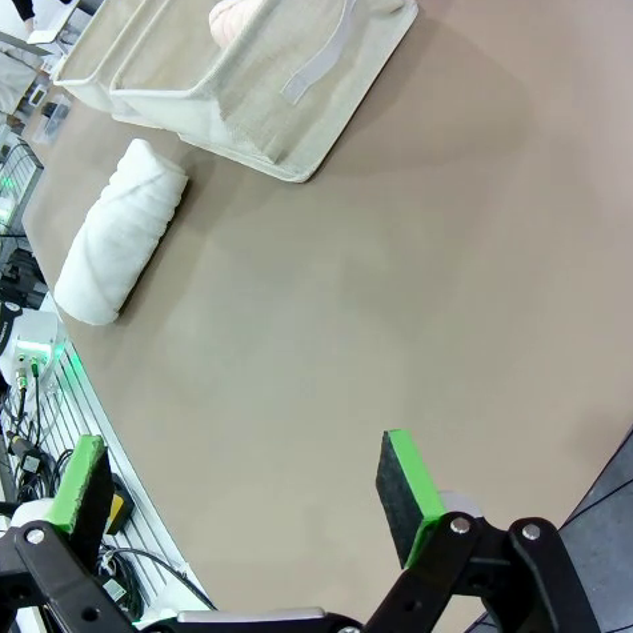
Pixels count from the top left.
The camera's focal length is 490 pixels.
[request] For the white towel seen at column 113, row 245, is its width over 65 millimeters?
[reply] yes
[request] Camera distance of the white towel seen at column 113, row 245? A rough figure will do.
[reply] 515 millimeters
